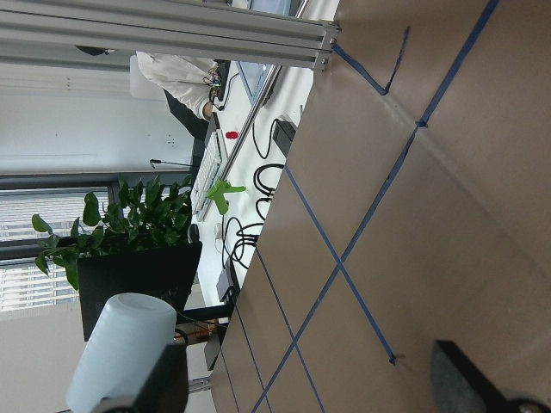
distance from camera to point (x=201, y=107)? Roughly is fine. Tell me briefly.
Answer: The camera is separated from point (x=201, y=107) by 175 cm.
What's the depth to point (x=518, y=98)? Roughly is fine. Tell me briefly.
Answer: Point (x=518, y=98) sits 35 cm from the camera.
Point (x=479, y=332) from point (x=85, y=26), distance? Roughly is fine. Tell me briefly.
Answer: The 3D distance between point (x=479, y=332) and point (x=85, y=26) comes to 53 cm.
